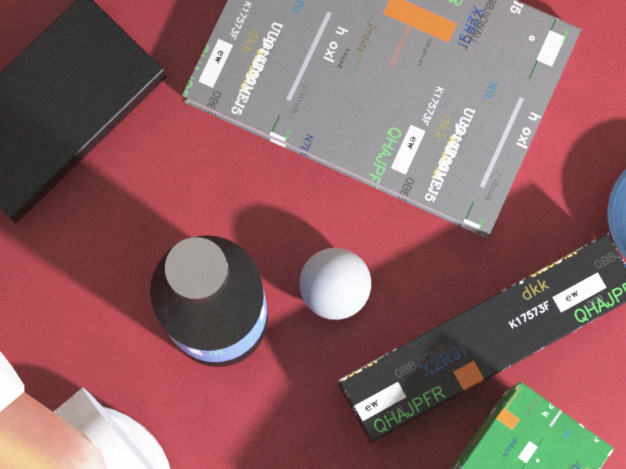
What is the Euclidean distance between pixel [398, 19] and the bottle seen at [210, 300]? Roughly is fine. Say it as you would aloud. twenty-nine centimetres
How far does the camera sit from the box seen at [487, 338]? Roughly is fine. Say it as you would aloud. one hundred six centimetres
Which is nearer to us in this shot, the ball seen at [335, 283] or the bottle seen at [210, 300]? the bottle
Tell me the distance between pixel [179, 42] and the box seen at [487, 338]. Roughly is fine. Say it as you would aloud. twenty-seven centimetres
I need to know if the book seen at [392, 91] is closer than 90 centimetres to the camera. Return a boolean. false
depth from camera for pixel [339, 316]
Roughly is fine. Say it as you would aloud. one hundred seven centimetres
Pixel [398, 19] — depth? Roughly is fine. Say it as you would aloud. one hundred eleven centimetres
